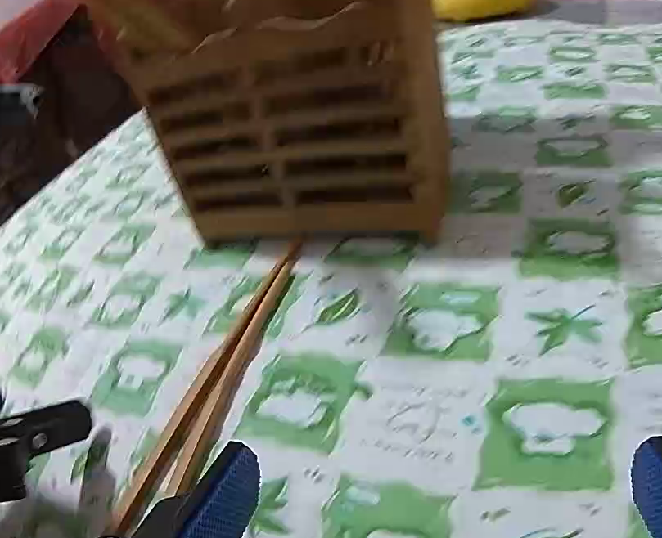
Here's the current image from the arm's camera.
[request] Please compute the straight-line distance between pixel (460,420) and pixel (95,248). Use metres. No need to be exact. Just the number.
[reply] 0.29
[request] Find which of pixel (290,165) and pixel (460,420) lies farther from the camera.
[reply] pixel (290,165)
[request] Tell me if pixel (95,248) is farther away than pixel (146,314).
[reply] Yes
[request] Does pixel (552,73) sit beyond the 0.7 m mark from the camera?
[reply] No
[request] Is pixel (614,272) nearer to the camera than pixel (374,459), or the other way round?
[reply] pixel (374,459)
